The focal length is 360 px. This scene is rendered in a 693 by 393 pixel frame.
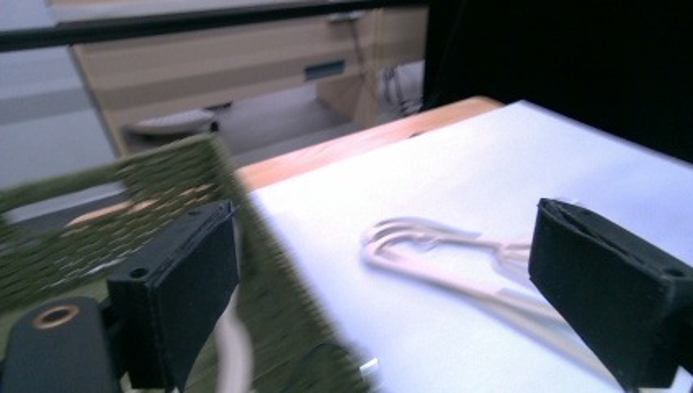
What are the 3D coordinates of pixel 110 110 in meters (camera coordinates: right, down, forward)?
(-0.823, -0.299, 1.231)

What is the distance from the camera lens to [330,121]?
1.976 m

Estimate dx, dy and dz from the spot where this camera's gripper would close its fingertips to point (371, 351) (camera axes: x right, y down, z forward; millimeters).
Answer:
(11, 122, 179)

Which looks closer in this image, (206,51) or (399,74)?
(206,51)

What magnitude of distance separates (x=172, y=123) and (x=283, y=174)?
4.687 ft

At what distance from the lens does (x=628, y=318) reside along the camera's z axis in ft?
0.219

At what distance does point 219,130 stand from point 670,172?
1818 millimetres

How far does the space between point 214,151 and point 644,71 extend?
103.9 cm

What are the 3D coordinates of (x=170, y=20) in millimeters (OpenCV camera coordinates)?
(-459, -461, 924)

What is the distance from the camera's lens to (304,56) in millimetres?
1518

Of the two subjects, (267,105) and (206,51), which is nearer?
(206,51)

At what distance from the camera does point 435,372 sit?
278 mm

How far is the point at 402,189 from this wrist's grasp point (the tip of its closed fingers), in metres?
0.371

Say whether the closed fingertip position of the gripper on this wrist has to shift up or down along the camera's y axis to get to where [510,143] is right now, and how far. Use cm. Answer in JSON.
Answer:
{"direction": "up", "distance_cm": 9.4}

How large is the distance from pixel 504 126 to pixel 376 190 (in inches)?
12.35

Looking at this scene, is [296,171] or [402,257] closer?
[402,257]

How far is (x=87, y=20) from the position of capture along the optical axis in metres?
1.040

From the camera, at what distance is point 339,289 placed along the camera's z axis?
0.343 m

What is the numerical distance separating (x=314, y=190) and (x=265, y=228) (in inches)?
9.27

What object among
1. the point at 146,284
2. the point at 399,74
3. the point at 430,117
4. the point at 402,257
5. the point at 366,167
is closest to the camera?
the point at 146,284

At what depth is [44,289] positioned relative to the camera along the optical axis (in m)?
0.325

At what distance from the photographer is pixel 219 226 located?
86 mm

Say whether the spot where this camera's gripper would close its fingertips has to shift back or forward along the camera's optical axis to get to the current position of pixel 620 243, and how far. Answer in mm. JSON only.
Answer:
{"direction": "back", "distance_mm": 43}

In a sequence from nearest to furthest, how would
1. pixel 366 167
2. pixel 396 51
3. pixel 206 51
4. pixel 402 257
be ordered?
1. pixel 402 257
2. pixel 366 167
3. pixel 206 51
4. pixel 396 51

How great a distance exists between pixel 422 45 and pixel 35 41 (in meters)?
1.564

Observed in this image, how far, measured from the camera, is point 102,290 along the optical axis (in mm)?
330

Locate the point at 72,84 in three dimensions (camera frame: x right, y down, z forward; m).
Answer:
(-0.856, -0.350, 1.102)
